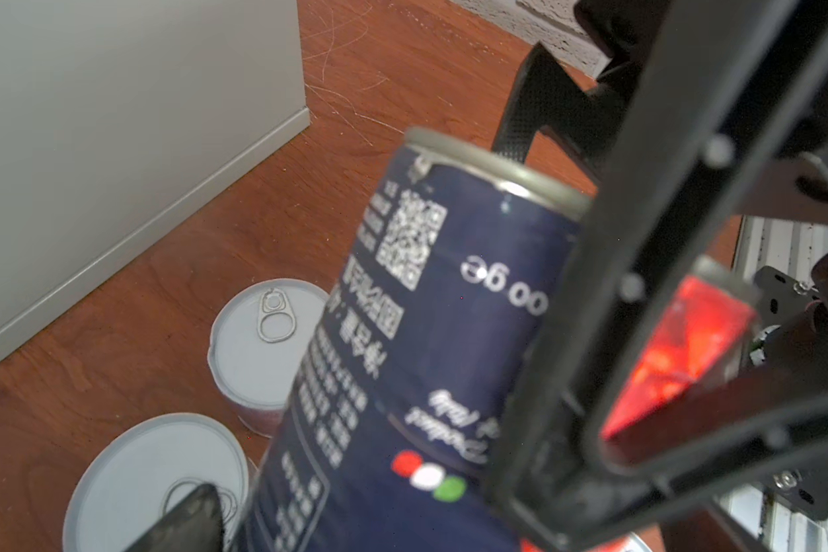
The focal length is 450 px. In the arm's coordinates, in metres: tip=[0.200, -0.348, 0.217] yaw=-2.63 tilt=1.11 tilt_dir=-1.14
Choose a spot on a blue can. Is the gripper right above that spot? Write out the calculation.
Blue can: pixel (373, 539)
Where the gripper would land: (440, 505)
Error right in the image ≈ -0.014 m
Error up in the image ≈ -0.009 m
Image right, in the arm's axes = (cos(yaw), sin(yaw)) = (cos(-2.63), sin(-2.63)) = (-0.872, -0.490)
Image up, in the arm's axes = (-sin(yaw), cos(yaw)) = (0.490, -0.872)
Move = error right * image right + error up * image up = -0.014 * (-0.872, -0.490) + (-0.009) * (0.490, -0.872) = (0.008, 0.015) m
Goal = tip + move = (0.200, -0.348) + (0.008, 0.015) = (0.208, -0.333) m
Distance to move = sqrt(0.008^2 + 0.015^2) = 0.017 m
Lined up (within 0.02 m)? 0.017 < 0.02, so yes
